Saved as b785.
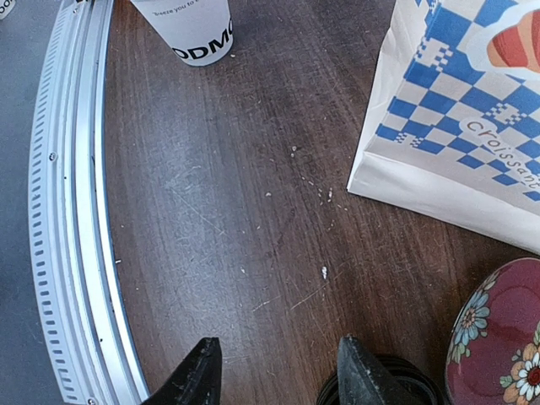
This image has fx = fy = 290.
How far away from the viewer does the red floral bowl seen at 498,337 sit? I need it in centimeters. 17.9 cm
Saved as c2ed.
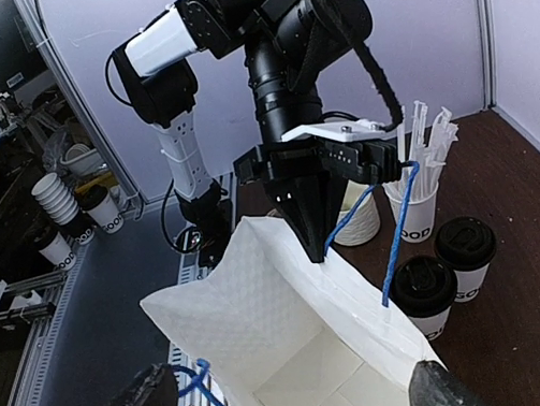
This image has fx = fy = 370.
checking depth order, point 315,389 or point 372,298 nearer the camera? Point 372,298
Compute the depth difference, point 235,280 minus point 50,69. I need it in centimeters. -35.0 cm
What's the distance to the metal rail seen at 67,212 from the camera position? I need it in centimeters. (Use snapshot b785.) 24.8 cm
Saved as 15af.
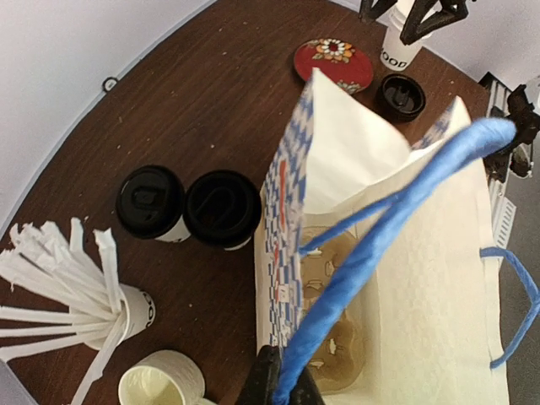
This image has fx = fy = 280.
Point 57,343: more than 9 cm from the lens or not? Yes
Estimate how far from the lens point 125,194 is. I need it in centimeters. 29.5 cm
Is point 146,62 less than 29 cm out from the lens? No
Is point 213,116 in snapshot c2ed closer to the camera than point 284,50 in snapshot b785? No
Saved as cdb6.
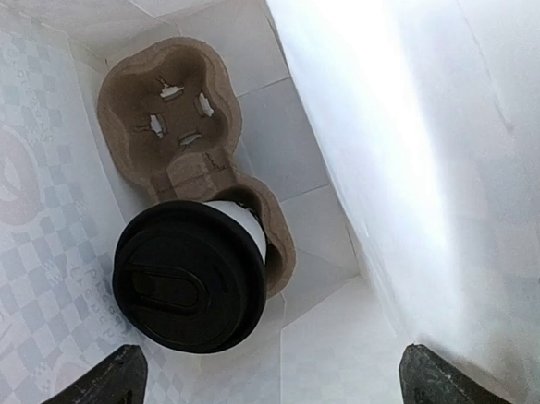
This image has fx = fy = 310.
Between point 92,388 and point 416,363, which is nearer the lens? Point 92,388
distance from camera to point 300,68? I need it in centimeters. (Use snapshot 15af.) 48.6 cm
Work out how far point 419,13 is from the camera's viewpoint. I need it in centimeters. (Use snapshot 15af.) 18.1 cm
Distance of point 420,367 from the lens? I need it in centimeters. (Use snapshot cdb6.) 8.4 cm
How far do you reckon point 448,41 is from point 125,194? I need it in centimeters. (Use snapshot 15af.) 77.3 cm
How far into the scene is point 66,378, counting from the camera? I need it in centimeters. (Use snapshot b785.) 21.2 cm
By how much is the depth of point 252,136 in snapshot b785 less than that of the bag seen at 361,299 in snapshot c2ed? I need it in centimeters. 3.9 cm
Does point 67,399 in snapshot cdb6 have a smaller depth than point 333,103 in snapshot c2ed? Yes
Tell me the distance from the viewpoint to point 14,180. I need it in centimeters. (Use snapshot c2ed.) 348.0 cm
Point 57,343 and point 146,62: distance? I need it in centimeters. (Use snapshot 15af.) 54.9 cm
